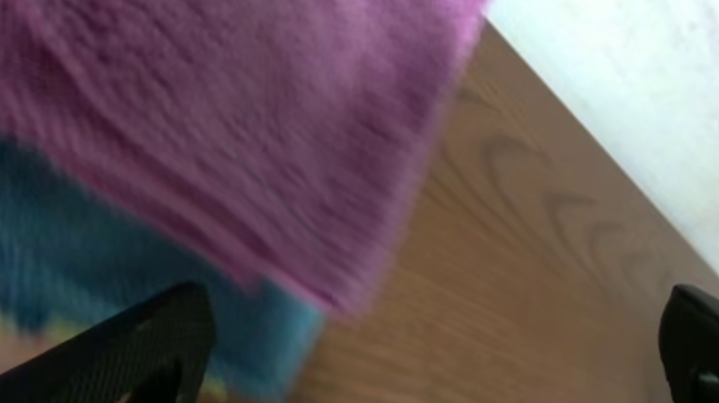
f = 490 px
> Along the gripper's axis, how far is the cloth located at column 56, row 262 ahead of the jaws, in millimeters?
74
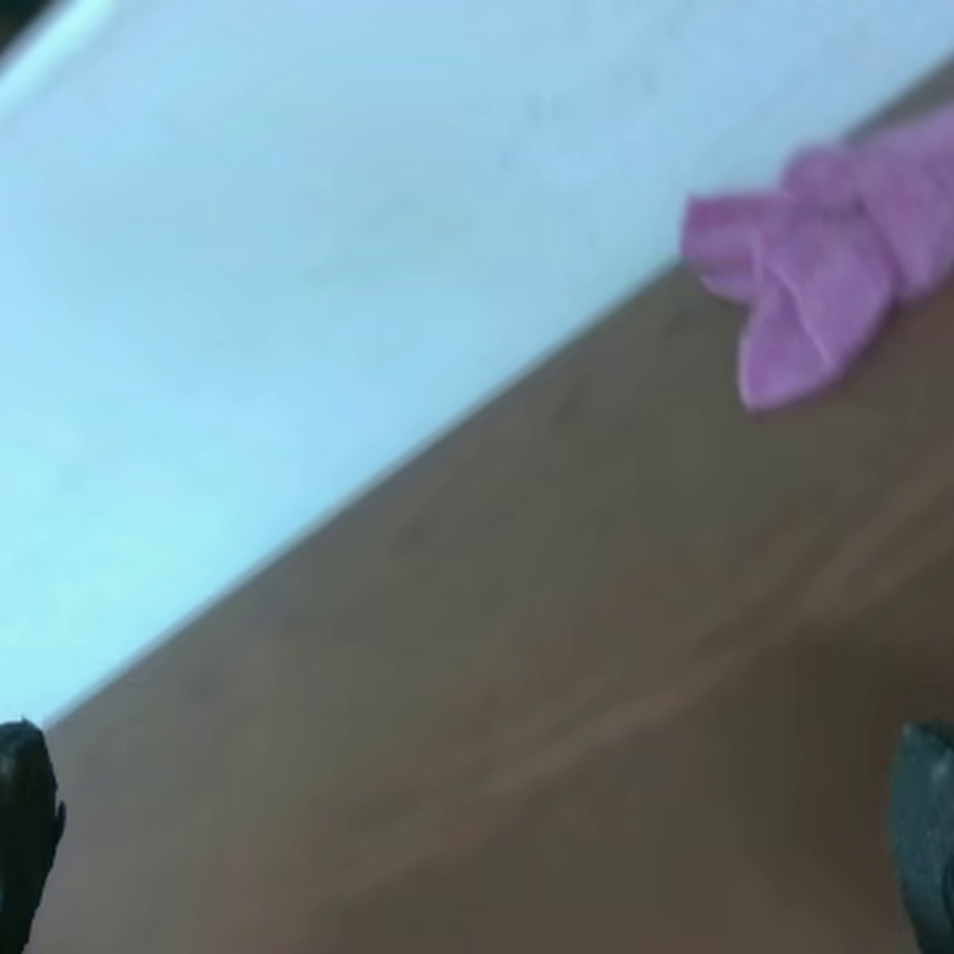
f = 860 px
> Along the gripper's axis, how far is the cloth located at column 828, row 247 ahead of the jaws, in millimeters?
381
